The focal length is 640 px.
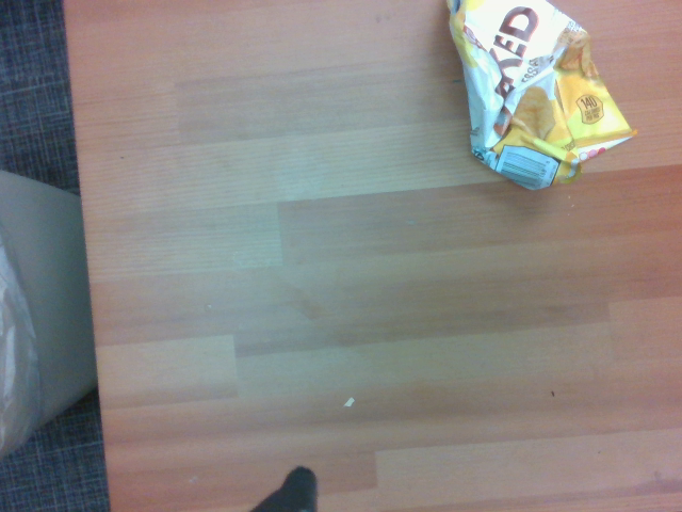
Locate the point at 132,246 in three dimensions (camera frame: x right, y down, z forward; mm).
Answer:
(-152, -2, 469)

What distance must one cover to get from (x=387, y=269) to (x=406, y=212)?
43mm

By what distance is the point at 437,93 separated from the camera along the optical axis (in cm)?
46.7

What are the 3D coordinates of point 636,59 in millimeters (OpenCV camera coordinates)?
(208, -135, 460)

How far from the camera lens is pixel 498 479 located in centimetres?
46.3

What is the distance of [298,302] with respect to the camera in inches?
18.37

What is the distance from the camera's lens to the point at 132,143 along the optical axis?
470 mm

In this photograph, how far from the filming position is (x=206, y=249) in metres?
0.47

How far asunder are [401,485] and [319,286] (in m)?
0.15

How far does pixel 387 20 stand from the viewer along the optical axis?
0.47 m

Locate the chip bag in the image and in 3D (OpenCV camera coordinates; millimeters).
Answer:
(537, 96), at (122, -96, 408)

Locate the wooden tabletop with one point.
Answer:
(351, 278)

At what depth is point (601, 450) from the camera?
0.46 m

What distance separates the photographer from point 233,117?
18.44 inches

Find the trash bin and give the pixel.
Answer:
(42, 287)

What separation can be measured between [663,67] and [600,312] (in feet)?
0.58

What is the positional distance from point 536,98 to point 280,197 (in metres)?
0.19
